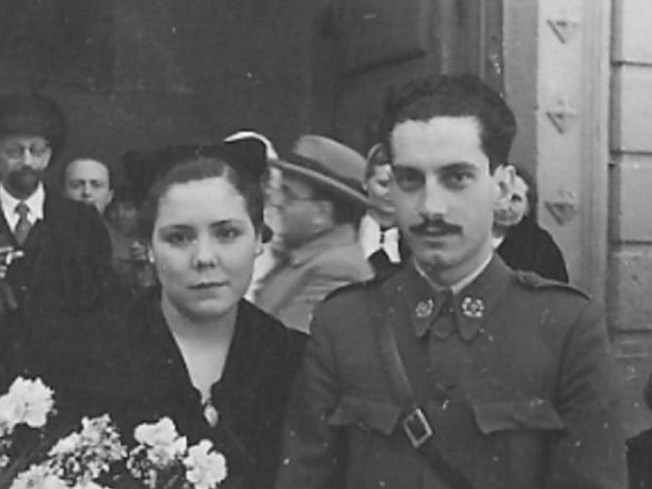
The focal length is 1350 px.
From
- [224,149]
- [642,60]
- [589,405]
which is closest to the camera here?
[589,405]

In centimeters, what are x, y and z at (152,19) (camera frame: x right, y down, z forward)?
(-39, -51, 304)

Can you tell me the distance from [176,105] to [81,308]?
502mm

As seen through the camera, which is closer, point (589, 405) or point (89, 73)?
point (589, 405)

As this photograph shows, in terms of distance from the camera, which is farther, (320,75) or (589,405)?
(320,75)

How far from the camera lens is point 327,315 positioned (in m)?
2.62

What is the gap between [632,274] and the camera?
3.39 m

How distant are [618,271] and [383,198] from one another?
70 cm

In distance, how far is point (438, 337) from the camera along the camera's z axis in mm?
2531

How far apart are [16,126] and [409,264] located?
3.11 feet

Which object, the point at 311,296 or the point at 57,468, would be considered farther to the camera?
the point at 311,296

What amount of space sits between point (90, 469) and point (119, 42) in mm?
1047

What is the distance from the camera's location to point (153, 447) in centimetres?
249

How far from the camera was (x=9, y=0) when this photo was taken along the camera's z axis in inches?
117

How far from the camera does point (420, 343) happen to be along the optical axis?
2547mm

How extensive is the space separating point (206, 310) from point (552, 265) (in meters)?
0.91

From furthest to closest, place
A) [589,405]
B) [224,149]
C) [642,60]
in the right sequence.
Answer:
[642,60] > [224,149] > [589,405]

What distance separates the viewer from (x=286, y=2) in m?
3.16

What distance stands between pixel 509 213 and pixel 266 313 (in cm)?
65

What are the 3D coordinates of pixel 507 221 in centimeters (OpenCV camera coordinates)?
(42, -5, 311)

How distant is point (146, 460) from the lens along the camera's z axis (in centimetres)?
253

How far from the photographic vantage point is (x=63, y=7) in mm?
2992

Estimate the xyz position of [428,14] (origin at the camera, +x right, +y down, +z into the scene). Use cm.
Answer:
(25, -56, 326)
